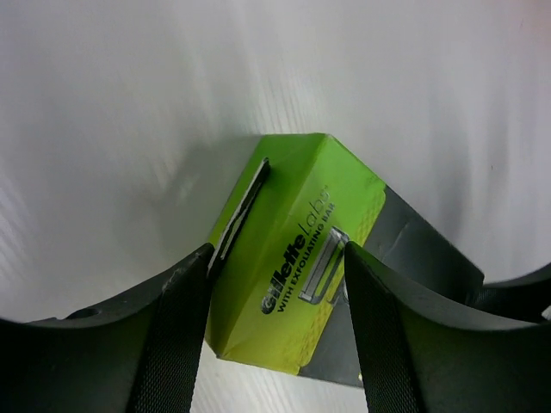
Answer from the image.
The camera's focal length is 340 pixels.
Operator: my fingertips and the box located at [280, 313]: how far apart?
A) 0.028 m
B) 0.011 m
C) 0.007 m
D) 0.018 m
Robot: A
